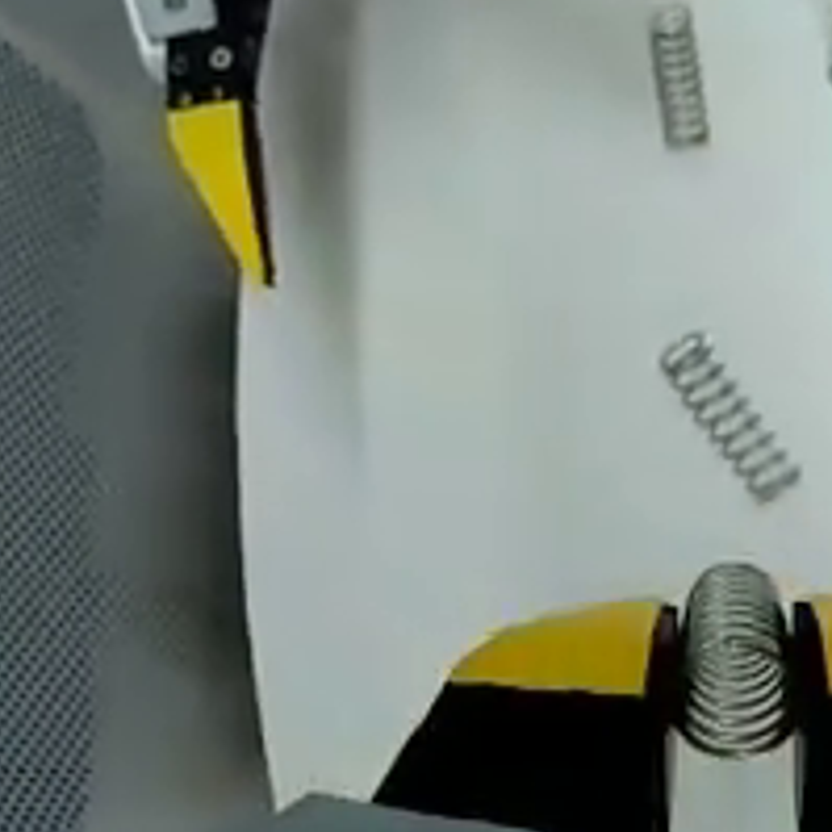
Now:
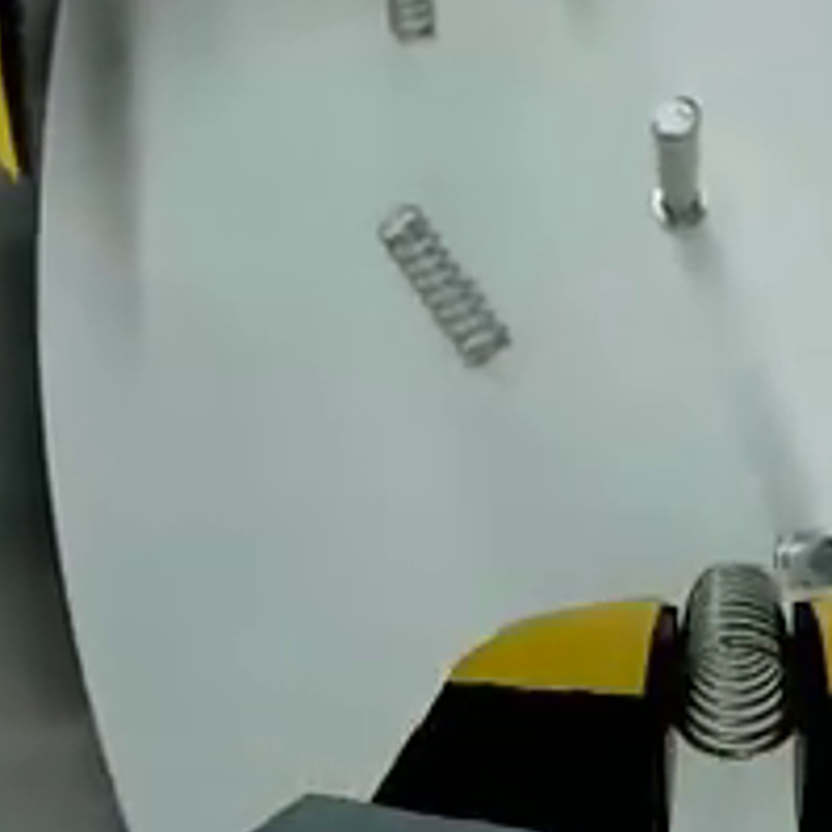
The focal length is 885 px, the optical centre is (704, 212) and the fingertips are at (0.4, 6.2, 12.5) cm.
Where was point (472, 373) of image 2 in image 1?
[760, 511]
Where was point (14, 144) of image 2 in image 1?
[255, 239]
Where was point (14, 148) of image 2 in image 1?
[255, 244]
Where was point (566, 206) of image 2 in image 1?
out of view
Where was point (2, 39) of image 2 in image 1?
[245, 126]
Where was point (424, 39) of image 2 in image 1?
[697, 148]
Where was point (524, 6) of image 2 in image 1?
[802, 119]
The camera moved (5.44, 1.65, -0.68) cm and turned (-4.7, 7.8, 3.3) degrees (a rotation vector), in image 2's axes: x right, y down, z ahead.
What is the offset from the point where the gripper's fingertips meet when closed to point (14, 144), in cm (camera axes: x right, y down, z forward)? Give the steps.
Same point in image 1: (255, 239)
Lens distortion: too large to triangulate
Estimated depth ≈ 18.7 cm
Right of the camera ≈ -18.9 cm
Down from the camera ≈ -1.8 cm
Offset = (right, down, depth) - fingertips = (-18.9, -1.8, 18.7) - (0.4, 6.2, 12.5) = (-19.3, -8.0, 6.2) cm
Is that point where the fingertips would close? no
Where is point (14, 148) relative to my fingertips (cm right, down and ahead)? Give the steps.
Same point in image 1: (255, 244)
Lens distortion: too large to triangulate
Estimated depth ≈ 18.6 cm
Right of the camera ≈ -18.8 cm
Down from the camera ≈ -1.7 cm
Offset = (right, down, depth) - fingertips = (-18.8, -1.7, 18.6) - (0.4, 6.2, 12.5) = (-19.2, -7.9, 6.1) cm
Is that point where the fingertips would close? no
